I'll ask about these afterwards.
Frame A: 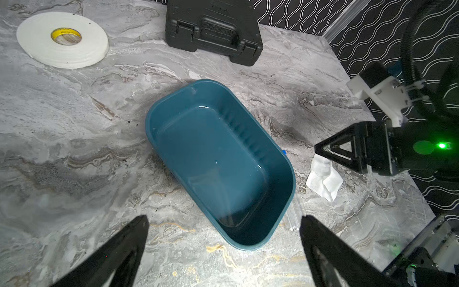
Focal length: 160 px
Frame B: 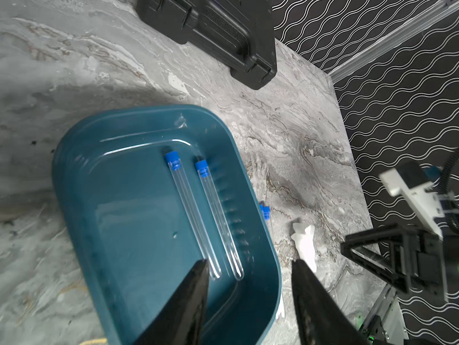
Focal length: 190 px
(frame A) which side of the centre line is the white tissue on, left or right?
Right.

